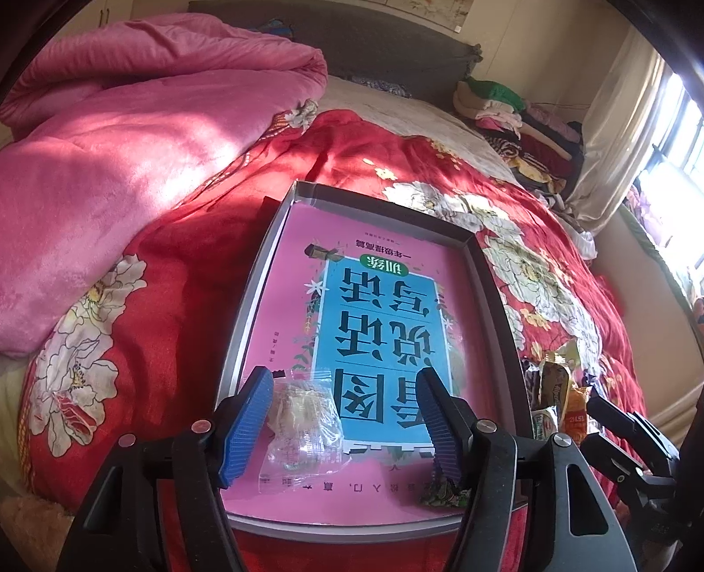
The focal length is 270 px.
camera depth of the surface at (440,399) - 9.0 cm.
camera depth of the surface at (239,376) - 16.2 cm.
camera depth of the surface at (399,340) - 21.9 cm.
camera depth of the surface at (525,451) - 5.9 cm.
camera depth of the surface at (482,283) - 28.1 cm.
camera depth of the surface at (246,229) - 24.0 cm.
